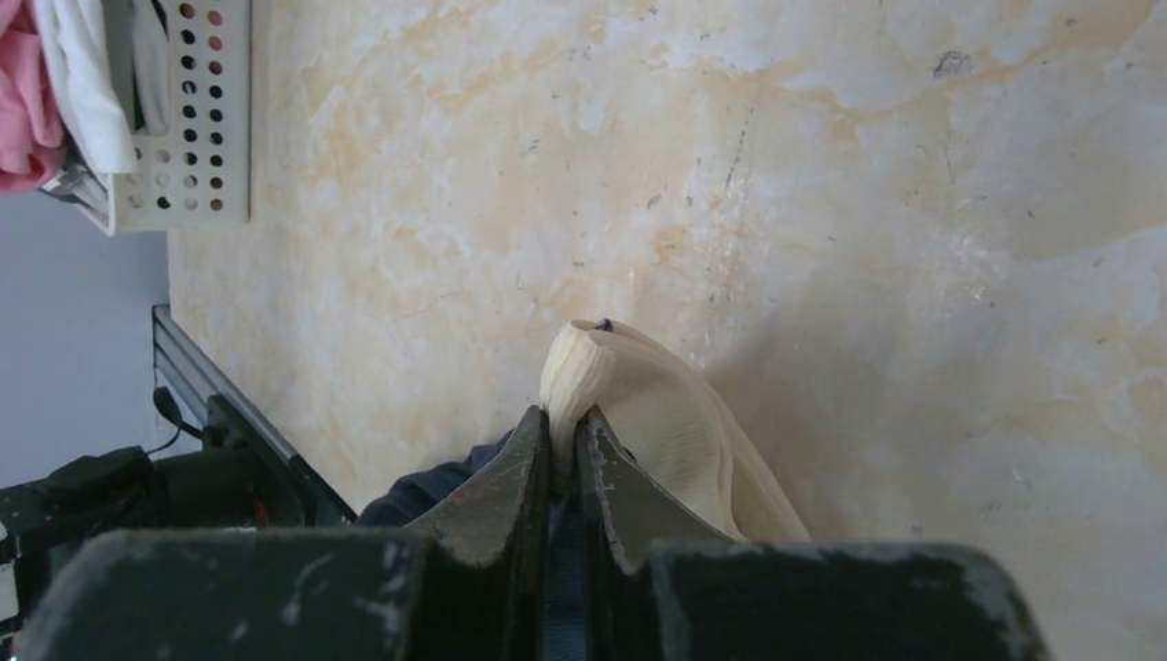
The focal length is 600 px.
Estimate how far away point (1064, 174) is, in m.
0.122
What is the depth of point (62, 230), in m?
0.566
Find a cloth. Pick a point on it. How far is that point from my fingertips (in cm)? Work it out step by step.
Where the fingertips would meet: pixel (568, 417), depth ≈ 14.9 cm
Cloth: pixel (79, 35), depth ≈ 31.3 cm
Forward = object depth − fingertip depth = 31.3 − 14.9 = 16.4 cm
Right of the fingertips ≈ -26.4 cm
Down from the fingertips ≈ -17.9 cm
Distance = √(forward² + right² + down²) = √(16.4² + (-26.4)² + (-17.9)²) = 35.9 cm
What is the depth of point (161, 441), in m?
0.670
